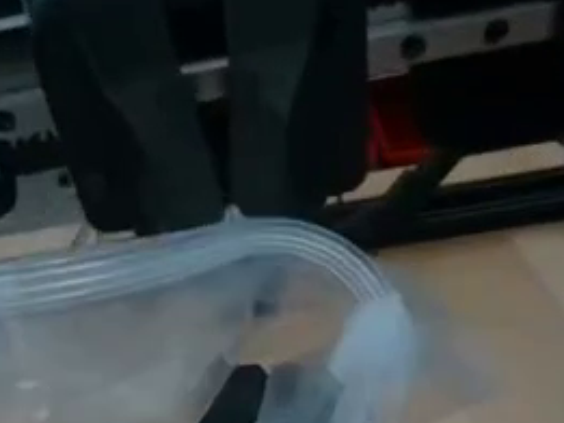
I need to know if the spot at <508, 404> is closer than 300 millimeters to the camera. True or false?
false
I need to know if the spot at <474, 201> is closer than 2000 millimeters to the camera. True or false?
true
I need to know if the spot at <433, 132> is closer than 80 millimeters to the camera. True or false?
false
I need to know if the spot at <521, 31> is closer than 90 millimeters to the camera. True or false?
false
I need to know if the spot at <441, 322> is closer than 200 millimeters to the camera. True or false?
false
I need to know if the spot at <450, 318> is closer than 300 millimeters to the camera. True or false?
false
